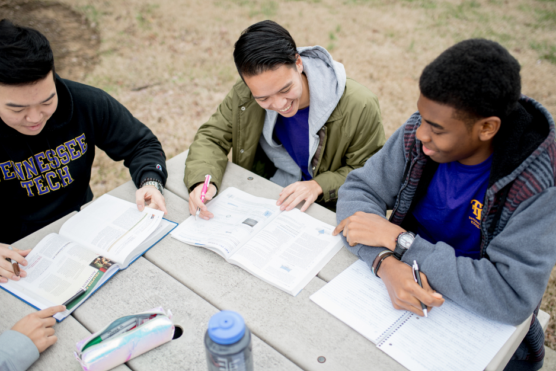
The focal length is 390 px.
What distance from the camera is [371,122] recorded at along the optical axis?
80.4 inches

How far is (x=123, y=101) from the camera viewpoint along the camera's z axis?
4123mm

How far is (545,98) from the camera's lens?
161 inches

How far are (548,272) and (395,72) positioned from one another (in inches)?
149

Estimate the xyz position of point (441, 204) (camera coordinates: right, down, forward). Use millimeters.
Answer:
(665, 76, 1561)

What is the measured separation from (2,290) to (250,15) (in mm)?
5241

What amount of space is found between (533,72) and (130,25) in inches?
210

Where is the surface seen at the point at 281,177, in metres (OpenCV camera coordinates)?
(0.02, -0.05, 2.45)

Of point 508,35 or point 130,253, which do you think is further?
point 508,35

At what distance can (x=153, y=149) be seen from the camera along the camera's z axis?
2.08 meters

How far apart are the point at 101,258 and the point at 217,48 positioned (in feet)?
13.5

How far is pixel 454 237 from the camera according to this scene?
5.29 ft

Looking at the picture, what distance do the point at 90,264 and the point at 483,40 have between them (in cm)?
153

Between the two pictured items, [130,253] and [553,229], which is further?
[130,253]

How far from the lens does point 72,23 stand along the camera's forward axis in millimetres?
5679

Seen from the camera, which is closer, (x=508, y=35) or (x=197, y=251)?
(x=197, y=251)

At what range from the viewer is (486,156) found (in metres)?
1.36

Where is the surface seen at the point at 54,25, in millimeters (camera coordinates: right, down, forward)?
(-3188, -2284, 5573)

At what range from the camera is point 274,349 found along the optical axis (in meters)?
1.16

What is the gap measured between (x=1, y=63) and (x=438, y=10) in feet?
20.0

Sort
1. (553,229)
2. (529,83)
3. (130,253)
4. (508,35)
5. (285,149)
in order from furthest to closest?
1. (508,35)
2. (529,83)
3. (285,149)
4. (130,253)
5. (553,229)

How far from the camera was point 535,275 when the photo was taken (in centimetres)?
113

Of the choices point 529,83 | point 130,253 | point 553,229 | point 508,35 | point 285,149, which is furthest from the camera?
point 508,35
